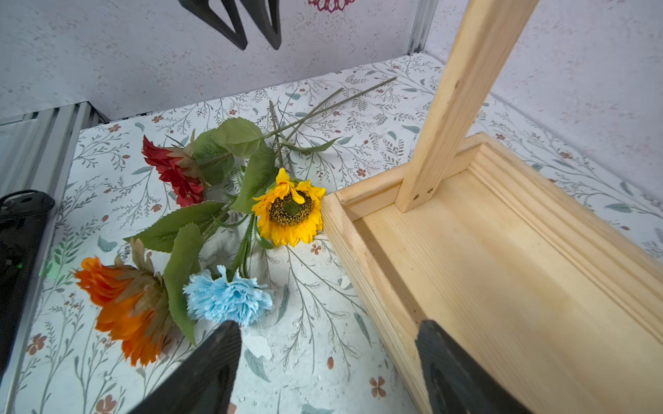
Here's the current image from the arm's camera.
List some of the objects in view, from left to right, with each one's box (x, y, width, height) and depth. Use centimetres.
- orange artificial flower: [75, 240, 99, 126]; 16.7 cm
- red artificial flower: [143, 136, 61, 71]; 25.1 cm
- light blue artificial flower: [183, 265, 89, 61]; 18.7 cm
- yellow artificial sunflower: [252, 168, 74, 79]; 25.7 cm
- wooden box: [323, 0, 340, 413]; 22.3 cm

